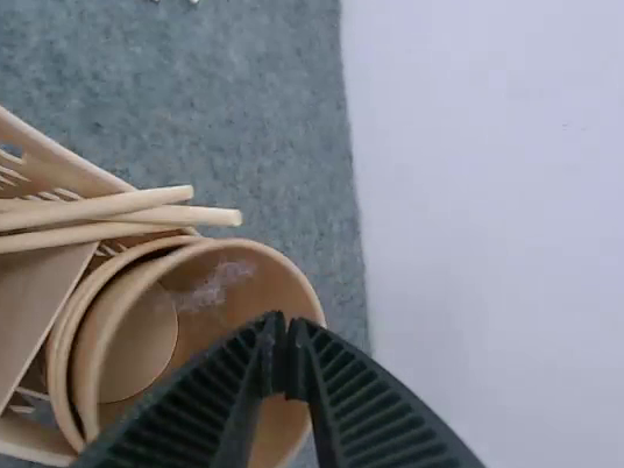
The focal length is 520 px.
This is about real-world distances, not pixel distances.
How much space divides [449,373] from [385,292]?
88 millimetres

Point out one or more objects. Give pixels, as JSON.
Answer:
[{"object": "basketed paper cups", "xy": [147, 335]}]

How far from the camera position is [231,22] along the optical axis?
387 mm

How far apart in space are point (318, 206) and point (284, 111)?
0.277ft

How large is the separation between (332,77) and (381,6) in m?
0.07

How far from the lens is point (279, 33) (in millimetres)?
423

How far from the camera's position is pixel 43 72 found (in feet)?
0.96

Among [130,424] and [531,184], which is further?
[531,184]

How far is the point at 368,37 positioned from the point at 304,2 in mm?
62

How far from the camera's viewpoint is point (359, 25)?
46.8 centimetres

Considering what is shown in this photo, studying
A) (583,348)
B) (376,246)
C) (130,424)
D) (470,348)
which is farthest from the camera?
(376,246)

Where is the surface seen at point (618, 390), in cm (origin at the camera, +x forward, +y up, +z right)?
(33.4, -10.2, 19.9)

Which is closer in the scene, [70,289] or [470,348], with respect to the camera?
[70,289]

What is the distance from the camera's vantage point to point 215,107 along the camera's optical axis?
1.232 feet

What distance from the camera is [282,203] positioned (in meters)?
0.42

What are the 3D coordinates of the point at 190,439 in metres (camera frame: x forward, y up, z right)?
(0.088, -0.034, -0.020)

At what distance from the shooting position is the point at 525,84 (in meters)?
0.37

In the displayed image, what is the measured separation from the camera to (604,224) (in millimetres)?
335
